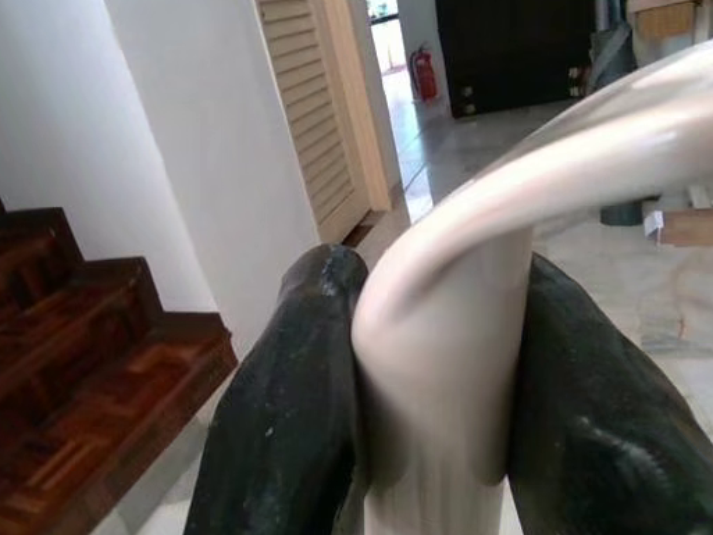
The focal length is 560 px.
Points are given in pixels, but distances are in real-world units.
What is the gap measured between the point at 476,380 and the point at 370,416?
0.01 metres

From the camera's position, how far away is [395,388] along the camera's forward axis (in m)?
0.07

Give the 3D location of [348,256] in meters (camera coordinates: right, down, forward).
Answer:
(-0.001, -0.002, 0.081)

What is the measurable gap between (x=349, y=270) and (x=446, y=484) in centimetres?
3.2

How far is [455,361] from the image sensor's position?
0.205ft

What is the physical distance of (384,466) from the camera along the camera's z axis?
72 millimetres

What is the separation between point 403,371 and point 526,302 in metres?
0.02

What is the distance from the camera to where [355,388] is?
6.2 centimetres

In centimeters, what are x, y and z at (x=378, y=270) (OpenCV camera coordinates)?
(0.3, 0.0, 6.2)

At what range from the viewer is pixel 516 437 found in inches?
2.79

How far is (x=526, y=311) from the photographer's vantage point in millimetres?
72

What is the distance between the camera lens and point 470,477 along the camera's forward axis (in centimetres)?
7.5

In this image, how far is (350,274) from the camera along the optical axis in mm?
76

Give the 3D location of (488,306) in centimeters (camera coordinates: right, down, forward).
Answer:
(1.4, 0.4, 6.0)

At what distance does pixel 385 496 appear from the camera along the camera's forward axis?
7.5 cm

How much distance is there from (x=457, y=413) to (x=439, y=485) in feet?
0.05
